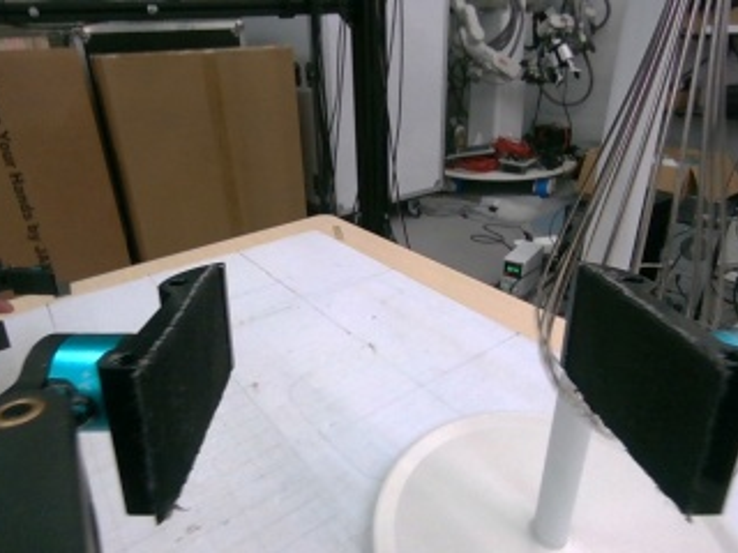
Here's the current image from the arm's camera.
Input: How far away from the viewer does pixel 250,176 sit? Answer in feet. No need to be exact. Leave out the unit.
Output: 7
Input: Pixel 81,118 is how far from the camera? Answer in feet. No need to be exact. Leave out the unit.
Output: 6
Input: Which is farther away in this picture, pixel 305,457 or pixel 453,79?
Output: pixel 453,79
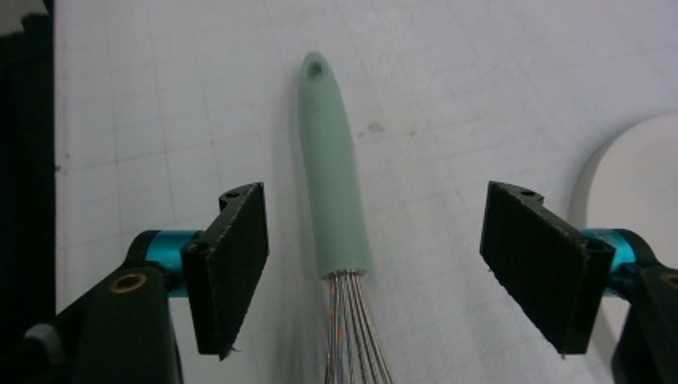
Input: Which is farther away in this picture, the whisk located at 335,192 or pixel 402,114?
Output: pixel 402,114
